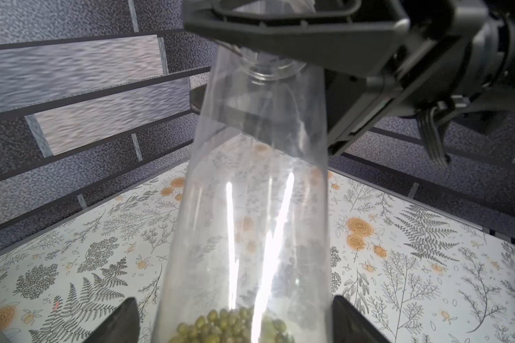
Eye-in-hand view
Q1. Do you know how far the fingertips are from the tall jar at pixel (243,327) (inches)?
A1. 0.8 in.

